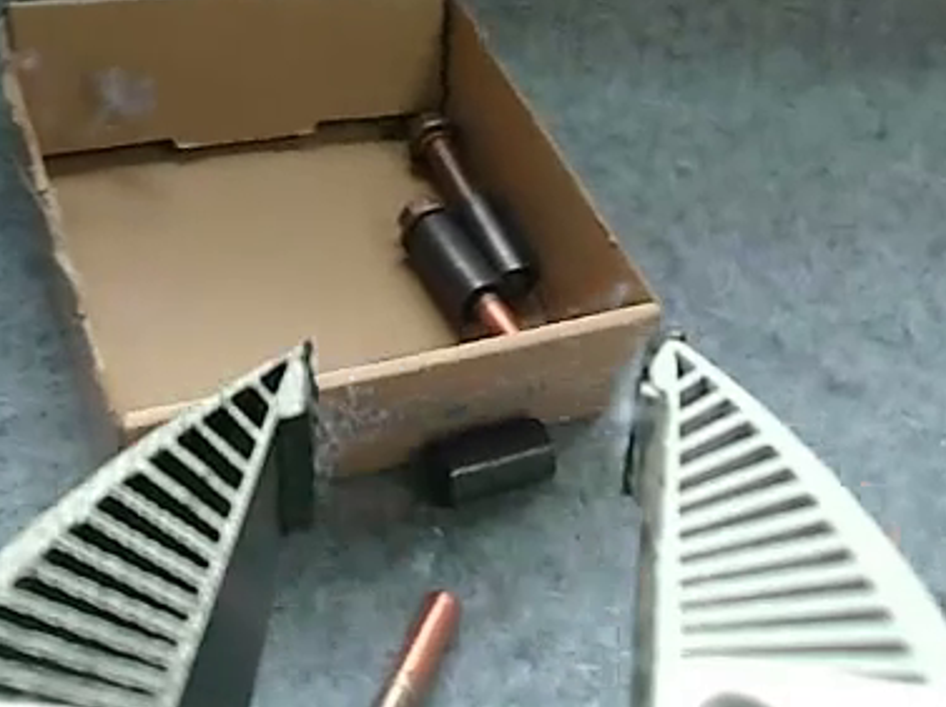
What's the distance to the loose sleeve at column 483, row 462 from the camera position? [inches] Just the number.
12.1
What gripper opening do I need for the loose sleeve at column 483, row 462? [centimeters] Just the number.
1.8
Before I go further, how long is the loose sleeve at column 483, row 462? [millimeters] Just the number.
37
